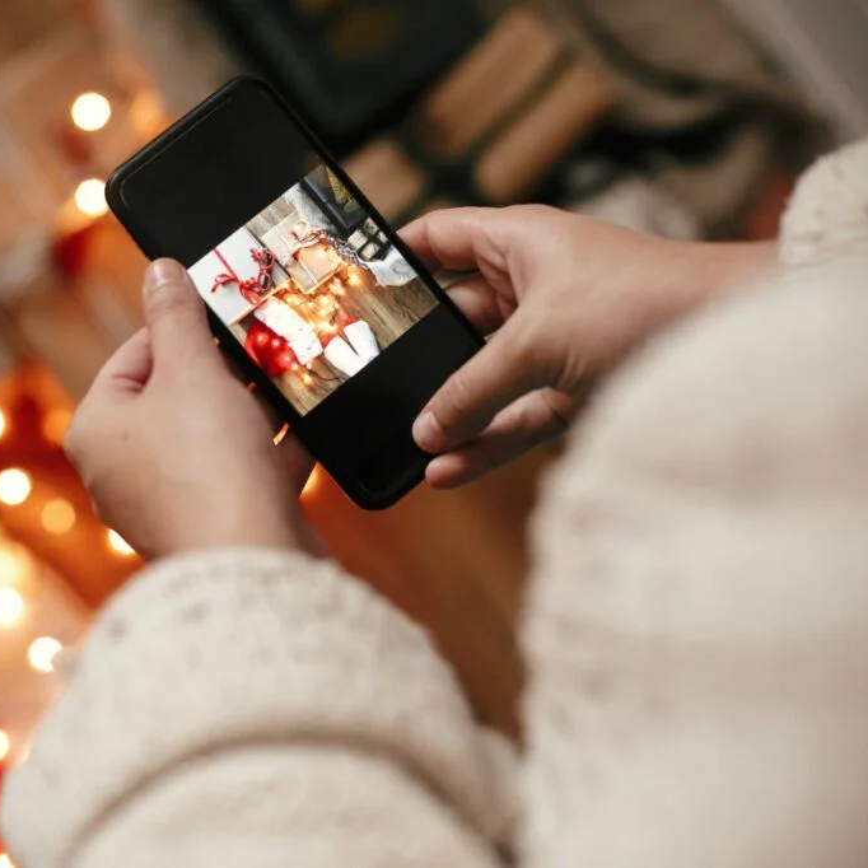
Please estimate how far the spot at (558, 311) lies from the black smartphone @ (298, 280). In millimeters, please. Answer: around 82 millimeters
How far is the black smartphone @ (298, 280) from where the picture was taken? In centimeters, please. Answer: around 45 centimeters
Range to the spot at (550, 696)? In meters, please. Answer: around 0.27 meters
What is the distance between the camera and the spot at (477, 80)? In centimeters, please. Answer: around 65 centimeters
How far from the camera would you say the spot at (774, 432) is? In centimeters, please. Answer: around 25 centimeters
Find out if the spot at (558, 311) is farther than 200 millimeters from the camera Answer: yes
